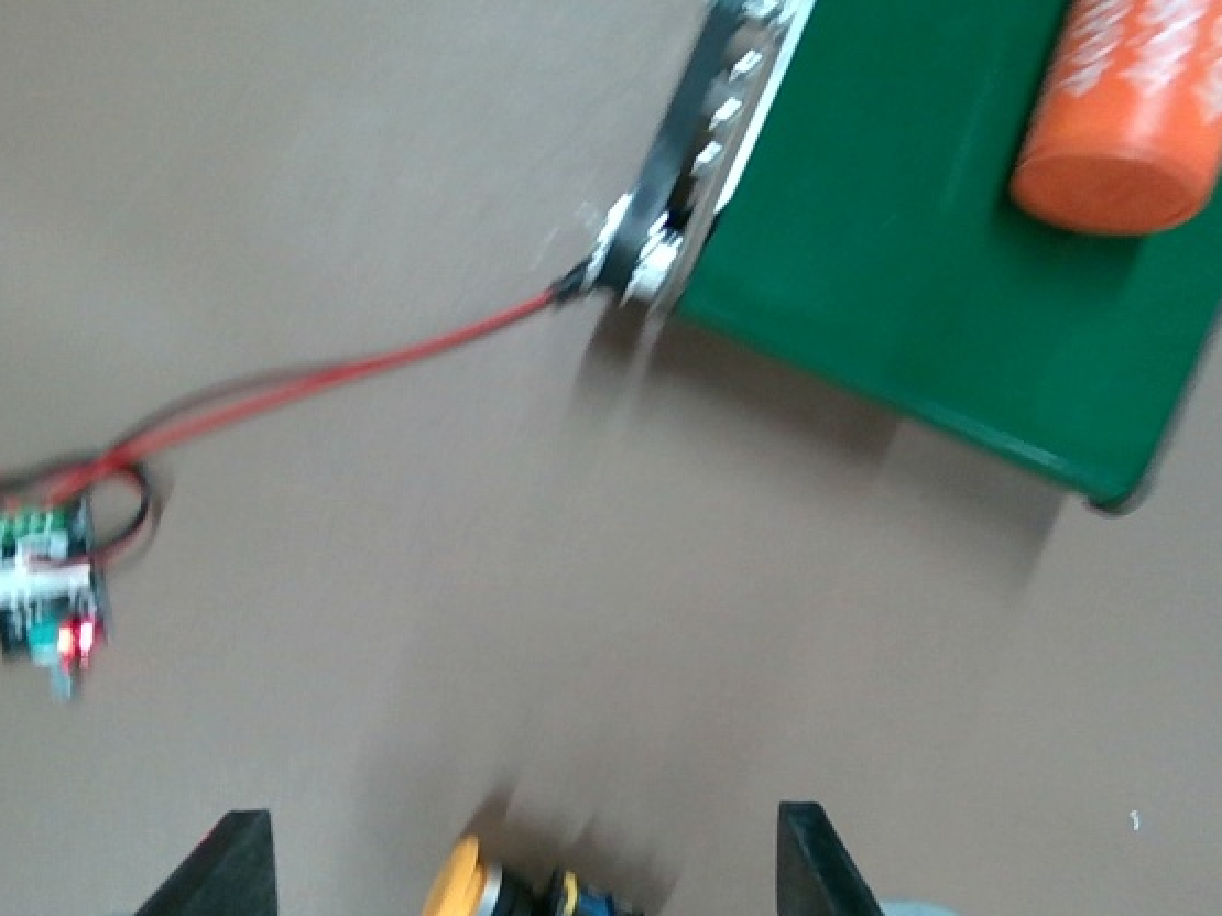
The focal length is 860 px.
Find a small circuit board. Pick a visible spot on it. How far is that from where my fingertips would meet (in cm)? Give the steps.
Where the fingertips would meet: at (532, 825), depth ≈ 16.4 cm
Small circuit board: at (42, 575), depth ≈ 29.3 cm
Forward = object depth − fingertip depth = 29.3 − 16.4 = 12.9 cm
Right of the fingertips ≈ -17.8 cm
Down from the fingertips ≈ -3.7 cm
Distance = √(forward² + right² + down²) = √(12.9² + (-17.8)² + (-3.7)²) = 22.3 cm
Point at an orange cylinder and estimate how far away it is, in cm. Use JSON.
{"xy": [1163, 42], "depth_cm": 22.0}
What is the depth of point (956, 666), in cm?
32.5
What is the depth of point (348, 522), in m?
0.307
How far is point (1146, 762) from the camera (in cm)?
33.1
